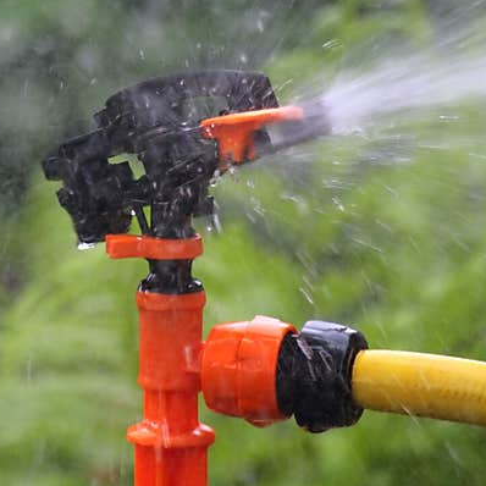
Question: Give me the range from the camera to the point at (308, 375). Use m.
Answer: The point at (308, 375) sits about 0.630 metres away.

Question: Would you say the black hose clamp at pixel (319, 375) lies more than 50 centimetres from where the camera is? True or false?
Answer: true

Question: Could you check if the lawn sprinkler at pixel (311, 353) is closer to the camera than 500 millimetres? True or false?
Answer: false

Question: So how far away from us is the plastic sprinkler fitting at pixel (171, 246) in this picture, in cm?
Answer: Approximately 65.0 centimetres.

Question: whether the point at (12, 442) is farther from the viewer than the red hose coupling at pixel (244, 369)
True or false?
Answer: true

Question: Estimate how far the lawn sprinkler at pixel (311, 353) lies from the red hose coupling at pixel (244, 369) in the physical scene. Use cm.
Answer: That's roughly 2.4 centimetres.

